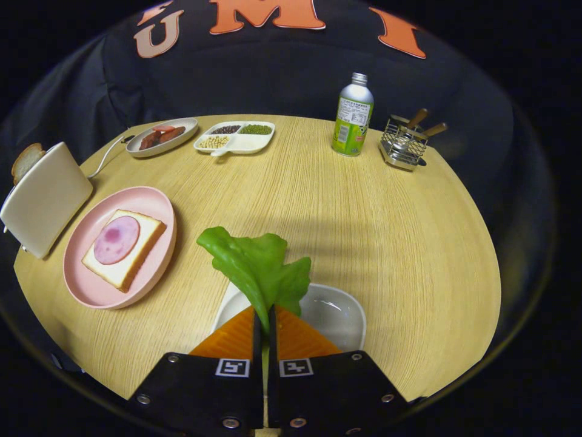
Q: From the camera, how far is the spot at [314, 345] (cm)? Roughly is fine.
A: 8 centimeters.
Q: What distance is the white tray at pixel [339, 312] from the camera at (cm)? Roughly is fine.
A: 17 centimeters.
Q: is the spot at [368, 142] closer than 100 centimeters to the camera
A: Yes.
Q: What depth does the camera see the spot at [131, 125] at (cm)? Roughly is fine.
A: 71 centimeters.
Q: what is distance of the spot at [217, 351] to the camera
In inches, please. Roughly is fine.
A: 3 inches.
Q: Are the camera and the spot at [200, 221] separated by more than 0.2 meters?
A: Yes.
